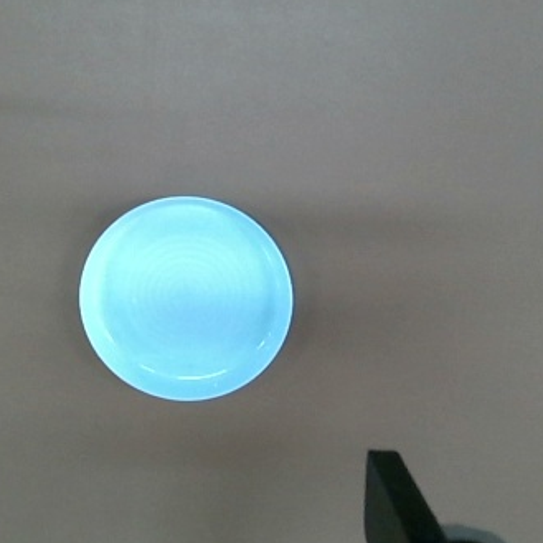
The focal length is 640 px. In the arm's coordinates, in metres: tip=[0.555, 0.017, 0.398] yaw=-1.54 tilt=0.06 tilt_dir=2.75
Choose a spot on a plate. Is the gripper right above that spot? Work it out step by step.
Plate: pixel (184, 284)
Where the gripper would land: (221, 223)
Gap right in the picture ≈ -0.034 m
Gap up in the picture ≈ -0.055 m
Picture right, in the arm's axes = (cos(yaw), sin(yaw)) = (cos(-1.54), sin(-1.54)) = (0.031, -1.000)
Picture up, in the arm's axes = (-sin(yaw), cos(yaw)) = (1.000, 0.031)
Move = gap right × picture right + gap up × picture up = -0.034 × (0.031, -1.000) + (-0.055) × (1.000, 0.031) = (-0.056, 0.032) m
New position = tip + move = (0.555, 0.017) + (-0.056, 0.032) = (0.499, 0.049) m
Distance to move = √((-0.056)² + 0.032²) = 0.064 m
Lined up (within 0.02 m)? 0.064 ≥ 0.02, so no
